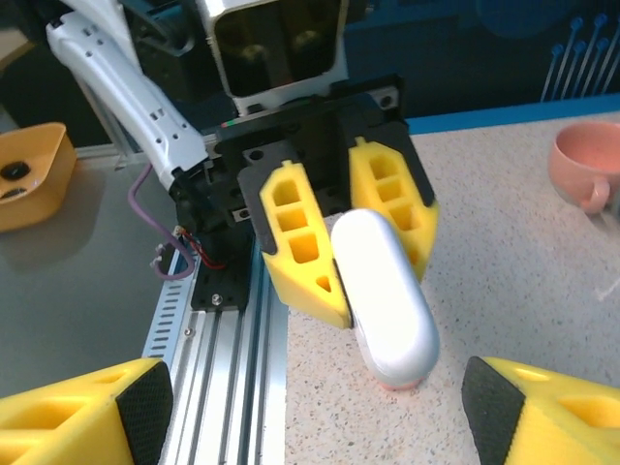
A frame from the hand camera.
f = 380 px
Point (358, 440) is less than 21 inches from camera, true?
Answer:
Yep
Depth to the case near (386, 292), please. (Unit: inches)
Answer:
4.6
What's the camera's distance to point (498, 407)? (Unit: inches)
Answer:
3.0
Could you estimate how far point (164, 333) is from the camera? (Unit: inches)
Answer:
17.9
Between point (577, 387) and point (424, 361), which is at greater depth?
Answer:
point (424, 361)
